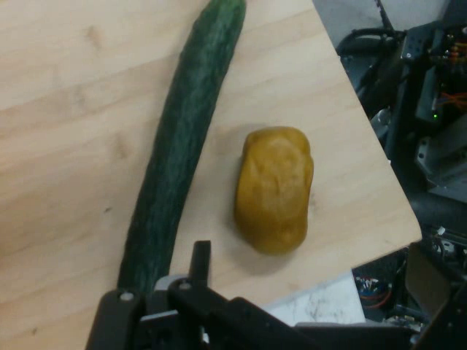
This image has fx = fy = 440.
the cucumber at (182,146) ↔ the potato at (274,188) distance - 7 cm
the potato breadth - 5 cm
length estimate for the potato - 9 cm
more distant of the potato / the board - The board
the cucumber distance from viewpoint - 32 cm
